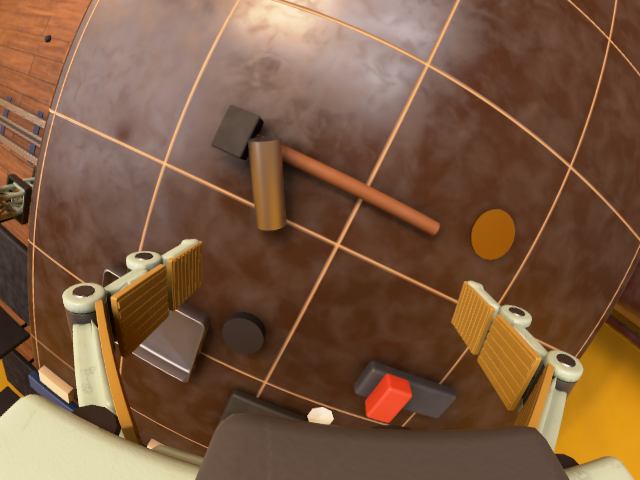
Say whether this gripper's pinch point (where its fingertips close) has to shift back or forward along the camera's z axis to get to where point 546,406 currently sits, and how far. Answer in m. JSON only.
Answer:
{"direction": "back", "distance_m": 0.124}

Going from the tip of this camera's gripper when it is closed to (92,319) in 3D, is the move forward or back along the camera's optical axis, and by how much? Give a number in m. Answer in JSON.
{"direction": "back", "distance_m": 0.099}

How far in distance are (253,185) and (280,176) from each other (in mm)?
31

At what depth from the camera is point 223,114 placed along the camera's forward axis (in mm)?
352

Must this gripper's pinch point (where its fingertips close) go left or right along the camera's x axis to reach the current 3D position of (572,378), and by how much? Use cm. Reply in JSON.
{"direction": "right", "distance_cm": 10.1}

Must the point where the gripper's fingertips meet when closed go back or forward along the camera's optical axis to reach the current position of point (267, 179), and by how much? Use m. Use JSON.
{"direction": "forward", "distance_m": 0.121}

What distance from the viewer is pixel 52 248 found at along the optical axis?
0.418 meters

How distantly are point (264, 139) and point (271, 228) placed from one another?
9.9cm

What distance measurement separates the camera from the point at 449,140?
1.136 ft

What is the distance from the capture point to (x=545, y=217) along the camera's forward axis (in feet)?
1.188

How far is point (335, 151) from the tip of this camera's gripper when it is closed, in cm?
20.4

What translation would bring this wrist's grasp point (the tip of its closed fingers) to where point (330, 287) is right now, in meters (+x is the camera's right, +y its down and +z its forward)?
(0.006, 0.032, 0.201)

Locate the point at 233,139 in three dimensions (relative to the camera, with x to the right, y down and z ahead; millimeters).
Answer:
(-95, -110, 325)

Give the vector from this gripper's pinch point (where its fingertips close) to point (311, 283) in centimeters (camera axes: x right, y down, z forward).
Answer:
(-1.9, 2.7, 20.1)

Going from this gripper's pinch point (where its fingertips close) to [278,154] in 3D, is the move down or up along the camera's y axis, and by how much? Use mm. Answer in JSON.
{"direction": "up", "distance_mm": 119}

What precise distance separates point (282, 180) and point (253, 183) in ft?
0.105

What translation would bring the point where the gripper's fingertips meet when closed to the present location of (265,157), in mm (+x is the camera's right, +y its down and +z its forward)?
(-64, -114, 110)

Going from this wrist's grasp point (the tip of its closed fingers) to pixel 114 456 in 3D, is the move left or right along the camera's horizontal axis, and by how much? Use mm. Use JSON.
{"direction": "left", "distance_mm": 36}

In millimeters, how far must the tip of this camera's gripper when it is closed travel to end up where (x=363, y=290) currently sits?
209

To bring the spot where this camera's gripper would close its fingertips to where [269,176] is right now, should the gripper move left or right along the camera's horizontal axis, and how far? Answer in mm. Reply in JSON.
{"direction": "left", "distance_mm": 61}
